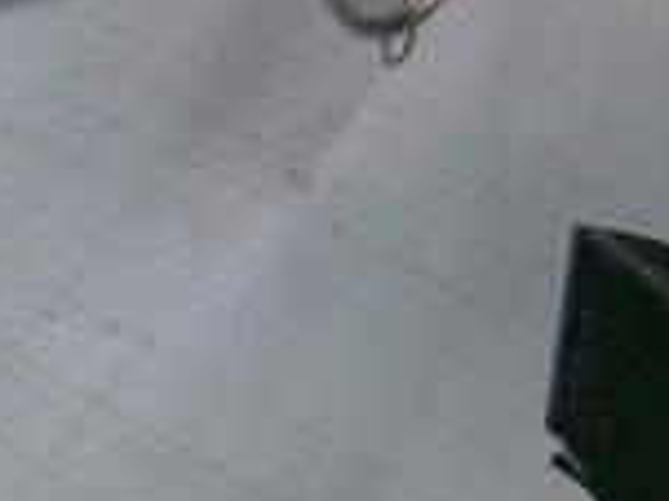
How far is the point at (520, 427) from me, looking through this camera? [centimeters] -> Looks like 23.2 centimeters.
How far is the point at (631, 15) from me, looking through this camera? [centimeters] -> Looks like 36.2 centimeters.
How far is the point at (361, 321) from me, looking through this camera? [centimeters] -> Looks like 24.2 centimeters.
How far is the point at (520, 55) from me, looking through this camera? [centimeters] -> Looks like 33.2 centimeters.
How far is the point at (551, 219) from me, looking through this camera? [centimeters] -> Looks like 28.2 centimeters.
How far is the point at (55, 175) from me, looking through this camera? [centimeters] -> Looks like 25.0 centimeters.
